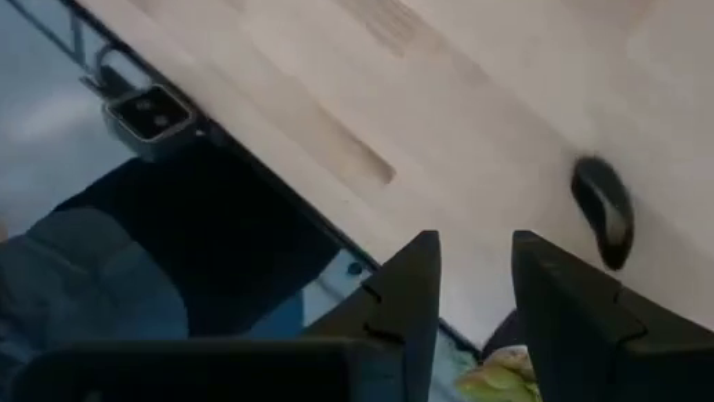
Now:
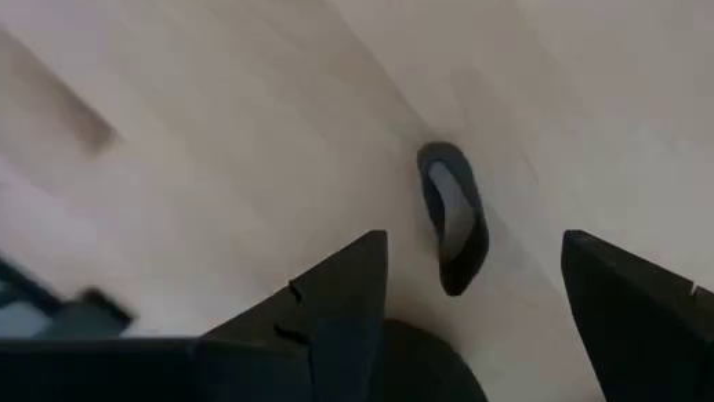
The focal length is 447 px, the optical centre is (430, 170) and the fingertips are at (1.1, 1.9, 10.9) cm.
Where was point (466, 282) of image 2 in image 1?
[621, 262]
